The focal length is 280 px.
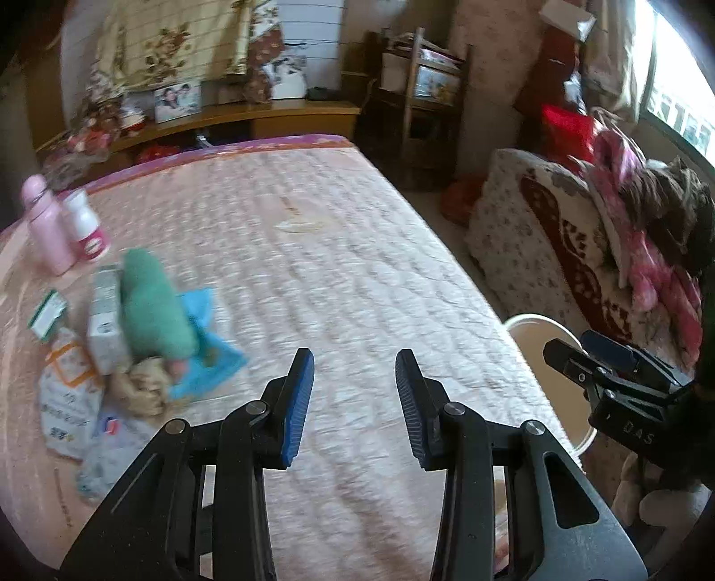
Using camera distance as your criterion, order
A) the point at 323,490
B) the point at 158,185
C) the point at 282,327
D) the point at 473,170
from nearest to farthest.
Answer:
the point at 323,490 → the point at 282,327 → the point at 158,185 → the point at 473,170

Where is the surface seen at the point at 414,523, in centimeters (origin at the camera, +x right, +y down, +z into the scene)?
(4.6, 17.1, 14.7)

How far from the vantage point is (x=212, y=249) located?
0.314 m

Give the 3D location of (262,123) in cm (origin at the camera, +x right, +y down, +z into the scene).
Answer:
(-44.1, -81.5, 109.9)

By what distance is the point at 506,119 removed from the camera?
1187 mm

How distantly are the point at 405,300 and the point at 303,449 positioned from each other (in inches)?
7.24

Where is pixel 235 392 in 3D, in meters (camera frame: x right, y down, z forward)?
(-0.098, 0.083, 0.204)

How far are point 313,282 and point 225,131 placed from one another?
52.02 inches

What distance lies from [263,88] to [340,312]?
4.680 ft

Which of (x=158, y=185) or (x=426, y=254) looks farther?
(x=158, y=185)

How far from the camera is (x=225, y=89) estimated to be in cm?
109.0

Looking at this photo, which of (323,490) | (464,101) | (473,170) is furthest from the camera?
(473,170)

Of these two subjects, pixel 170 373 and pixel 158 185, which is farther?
pixel 158 185

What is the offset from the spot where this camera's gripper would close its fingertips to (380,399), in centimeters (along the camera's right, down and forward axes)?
(2.3, 5.5, 8.7)

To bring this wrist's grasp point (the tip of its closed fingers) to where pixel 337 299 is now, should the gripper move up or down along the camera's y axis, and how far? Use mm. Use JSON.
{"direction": "up", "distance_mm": 27}

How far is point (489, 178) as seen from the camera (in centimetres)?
83.8

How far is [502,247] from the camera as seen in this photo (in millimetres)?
851

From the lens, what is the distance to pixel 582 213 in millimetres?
536

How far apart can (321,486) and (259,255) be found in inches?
10.10

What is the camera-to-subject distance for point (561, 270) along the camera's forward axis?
0.602m

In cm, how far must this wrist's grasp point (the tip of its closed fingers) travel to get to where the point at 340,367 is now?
10.8

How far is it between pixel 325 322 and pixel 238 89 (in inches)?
60.81

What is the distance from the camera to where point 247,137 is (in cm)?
117.4

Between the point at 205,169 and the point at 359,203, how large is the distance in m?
0.340

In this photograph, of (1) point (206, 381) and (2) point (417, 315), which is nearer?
(1) point (206, 381)

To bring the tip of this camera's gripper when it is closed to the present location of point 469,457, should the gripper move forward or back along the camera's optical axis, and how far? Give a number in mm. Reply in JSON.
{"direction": "back", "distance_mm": 75}

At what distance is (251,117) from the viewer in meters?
1.066
